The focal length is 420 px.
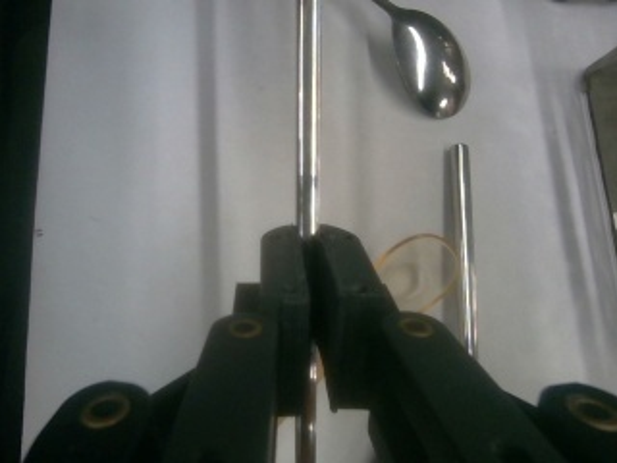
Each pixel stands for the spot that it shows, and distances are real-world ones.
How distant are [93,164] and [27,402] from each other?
0.089m

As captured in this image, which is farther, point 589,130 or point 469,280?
point 589,130

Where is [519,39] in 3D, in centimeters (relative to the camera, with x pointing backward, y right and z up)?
(-22.0, 10.5, 9.6)

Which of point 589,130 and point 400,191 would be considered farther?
point 589,130

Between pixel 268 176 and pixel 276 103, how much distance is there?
34 mm

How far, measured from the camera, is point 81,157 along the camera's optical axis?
0.514 ft

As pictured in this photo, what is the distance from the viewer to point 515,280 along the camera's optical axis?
0.190m

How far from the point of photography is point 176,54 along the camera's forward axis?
17.5 centimetres

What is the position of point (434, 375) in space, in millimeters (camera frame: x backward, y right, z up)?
(-61, 18, -20)

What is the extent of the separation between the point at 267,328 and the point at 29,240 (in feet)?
0.412

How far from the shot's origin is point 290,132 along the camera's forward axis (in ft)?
0.590

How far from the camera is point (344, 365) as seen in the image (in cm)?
7.9

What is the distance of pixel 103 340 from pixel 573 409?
0.140 metres

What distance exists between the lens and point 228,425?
0.050 metres

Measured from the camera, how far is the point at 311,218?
0.336 ft

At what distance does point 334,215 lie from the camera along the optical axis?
0.177 metres

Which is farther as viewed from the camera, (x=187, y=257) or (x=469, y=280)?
(x=469, y=280)

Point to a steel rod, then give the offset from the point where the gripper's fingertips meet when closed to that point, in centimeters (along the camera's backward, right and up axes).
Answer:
(305, 116), offset (0.7, 0.1, 3.7)
